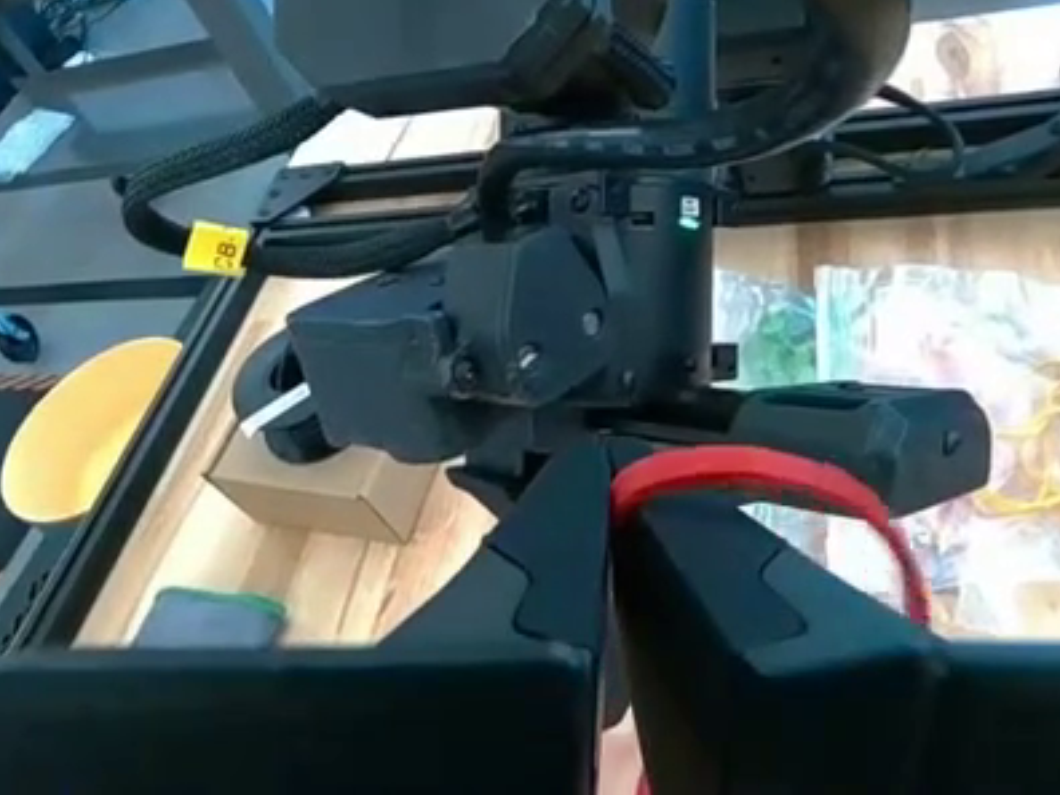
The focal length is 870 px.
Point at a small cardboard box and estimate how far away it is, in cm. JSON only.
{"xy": [354, 496], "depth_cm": 42.1}
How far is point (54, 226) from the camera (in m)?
2.558
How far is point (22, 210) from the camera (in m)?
2.690
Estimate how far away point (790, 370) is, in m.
0.416
